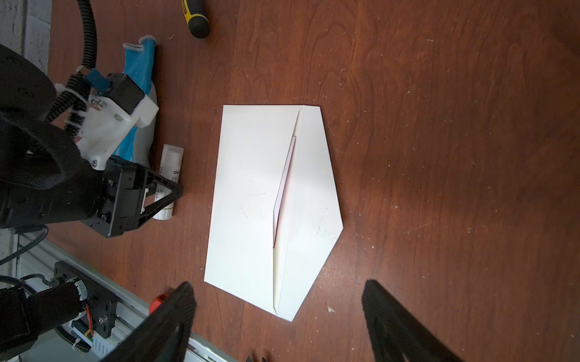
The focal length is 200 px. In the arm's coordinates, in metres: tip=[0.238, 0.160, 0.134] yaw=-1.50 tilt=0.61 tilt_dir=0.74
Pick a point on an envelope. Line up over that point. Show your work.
Envelope: at (276, 221)
Spot straight below the gripper: (324, 229)
Offset right in the image ~ -0.055 m
Offset up in the image ~ 0.002 m
Image right, in the arm's axes = (cos(yaw), sin(yaw)) = (cos(-1.50), sin(-1.50)) = (0.071, -0.997)
Image up, in the arm's axes = (-sin(yaw), cos(yaw)) = (0.997, 0.071)
Move = offset right * image right + offset up * image up = -0.055 * (0.071, -0.997) + 0.002 * (0.997, 0.071) = (-0.002, 0.055) m
New position = tip + move = (0.238, 0.160) + (-0.002, 0.055) = (0.236, 0.215) m
Length of the move = sqrt((-0.002)**2 + 0.055**2) = 0.055 m
Lined up to begin with (within 0.02 m)? 0.055 >= 0.02, so no
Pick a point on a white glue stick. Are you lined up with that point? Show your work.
White glue stick: at (172, 155)
Spot straight below the gripper: (324, 229)
Offset right in the image ~ -0.207 m
Offset up in the image ~ 0.079 m
Image right, in the arm's axes = (cos(yaw), sin(yaw)) = (cos(-1.50), sin(-1.50)) = (0.071, -0.997)
Image up, in the arm's axes = (-sin(yaw), cos(yaw)) = (0.997, 0.071)
Move = offset right * image right + offset up * image up = -0.207 * (0.071, -0.997) + 0.079 * (0.997, 0.071) = (0.064, 0.212) m
New position = tip + move = (0.238, 0.160) + (0.064, 0.212) = (0.302, 0.372) m
Length of the move = sqrt(0.064**2 + 0.212**2) = 0.221 m
Lined up (within 0.02 m)? 0.221 >= 0.02, so no
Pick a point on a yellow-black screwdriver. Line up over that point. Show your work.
Yellow-black screwdriver: at (194, 11)
Spot straight below the gripper: (324, 229)
Offset right in the image ~ -0.154 m
Offset up in the image ~ 0.242 m
Image right, in the arm's axes = (cos(yaw), sin(yaw)) = (cos(-1.50), sin(-1.50)) = (0.071, -0.997)
Image up, in the arm's axes = (-sin(yaw), cos(yaw)) = (0.997, 0.071)
Move = offset right * image right + offset up * image up = -0.154 * (0.071, -0.997) + 0.242 * (0.997, 0.071) = (0.230, 0.171) m
New position = tip + move = (0.238, 0.160) + (0.230, 0.171) = (0.468, 0.331) m
Length of the move = sqrt(0.230**2 + 0.171**2) = 0.287 m
Lined up to begin with (within 0.02 m)? 0.287 >= 0.02, so no
